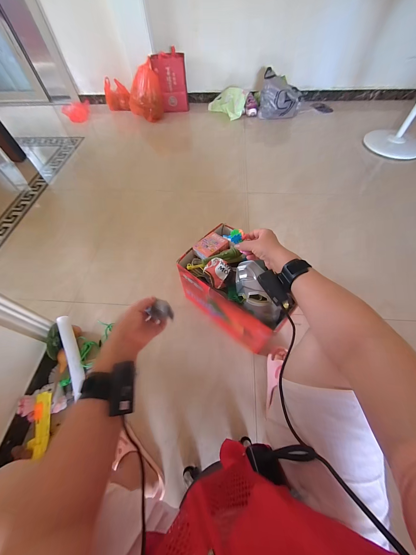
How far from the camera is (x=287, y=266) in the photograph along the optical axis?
15.95 inches

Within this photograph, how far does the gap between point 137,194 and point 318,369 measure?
1323 mm

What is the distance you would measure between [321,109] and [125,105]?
1924 millimetres

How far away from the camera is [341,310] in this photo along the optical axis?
31.7 cm

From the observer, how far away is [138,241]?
1.199 metres

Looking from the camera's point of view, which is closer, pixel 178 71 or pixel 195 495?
pixel 195 495

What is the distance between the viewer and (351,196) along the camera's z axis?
1.220 meters

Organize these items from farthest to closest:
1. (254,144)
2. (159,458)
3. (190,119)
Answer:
(190,119) > (254,144) > (159,458)

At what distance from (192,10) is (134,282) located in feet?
8.082

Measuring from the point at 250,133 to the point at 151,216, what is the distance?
1.305 m

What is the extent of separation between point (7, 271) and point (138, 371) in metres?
1.037

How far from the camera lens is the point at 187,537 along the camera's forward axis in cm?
27.9

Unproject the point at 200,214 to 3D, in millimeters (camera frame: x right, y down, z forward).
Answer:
(-45, -381, 1269)

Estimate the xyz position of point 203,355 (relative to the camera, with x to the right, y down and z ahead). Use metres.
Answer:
(-0.017, 0.306, 0.827)

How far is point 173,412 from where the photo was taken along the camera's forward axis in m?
0.723

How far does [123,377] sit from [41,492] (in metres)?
0.147

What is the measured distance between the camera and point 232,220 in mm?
1203

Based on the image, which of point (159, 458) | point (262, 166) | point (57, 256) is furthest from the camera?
point (262, 166)

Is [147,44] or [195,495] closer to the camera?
[195,495]

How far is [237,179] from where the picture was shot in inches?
55.17

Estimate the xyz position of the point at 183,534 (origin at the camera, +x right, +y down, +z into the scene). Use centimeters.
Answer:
(-3.4, 34.9, 28.5)

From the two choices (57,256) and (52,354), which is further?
(57,256)

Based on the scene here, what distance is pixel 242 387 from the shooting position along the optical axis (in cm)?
76.0
